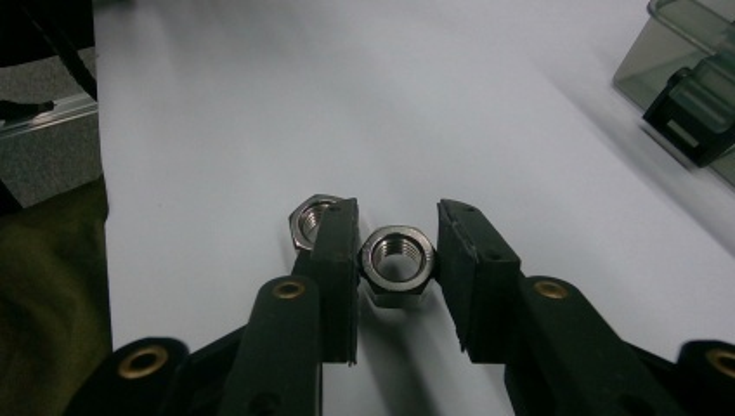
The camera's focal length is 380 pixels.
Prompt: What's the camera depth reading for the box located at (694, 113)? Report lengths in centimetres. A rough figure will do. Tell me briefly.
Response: Maybe 12 cm.

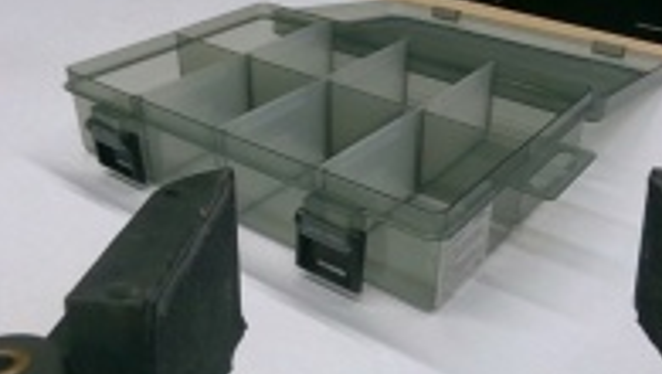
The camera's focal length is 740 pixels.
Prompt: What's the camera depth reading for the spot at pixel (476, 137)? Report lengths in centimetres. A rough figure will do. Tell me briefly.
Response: Maybe 29 cm.

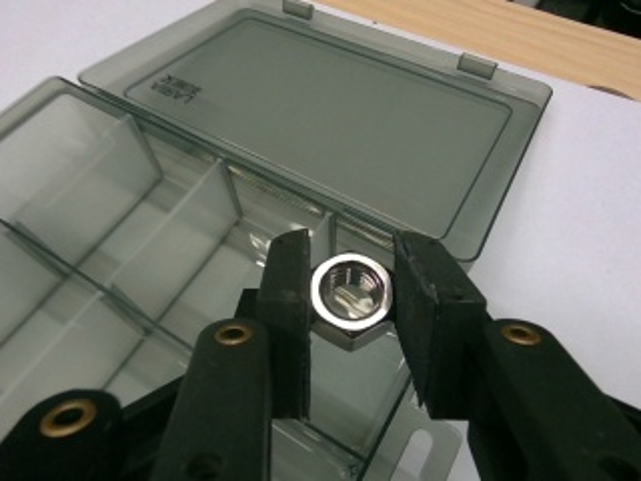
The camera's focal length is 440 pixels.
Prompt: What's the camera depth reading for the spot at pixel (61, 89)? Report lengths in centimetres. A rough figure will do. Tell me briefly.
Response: Maybe 19 cm.

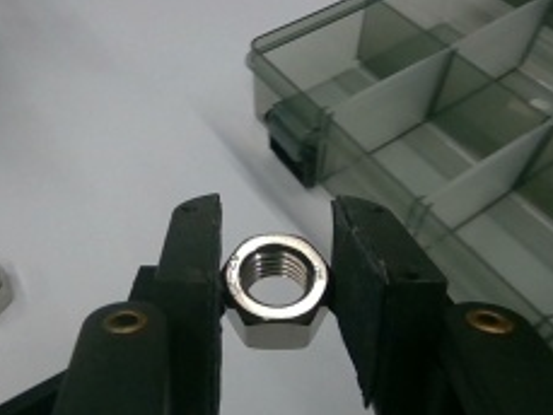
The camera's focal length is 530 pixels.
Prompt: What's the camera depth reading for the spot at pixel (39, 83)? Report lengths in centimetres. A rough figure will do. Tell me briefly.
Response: Maybe 26 cm.

